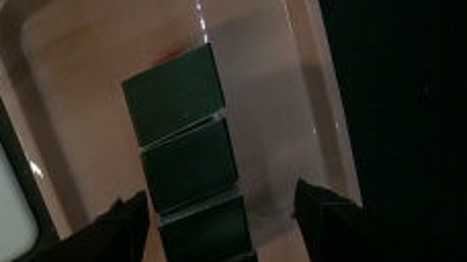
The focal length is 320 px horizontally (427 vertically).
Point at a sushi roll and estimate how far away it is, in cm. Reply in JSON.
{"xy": [193, 166], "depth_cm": 12.8}
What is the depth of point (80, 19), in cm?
15.7
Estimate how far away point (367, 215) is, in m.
0.105
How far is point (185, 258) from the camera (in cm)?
13.4
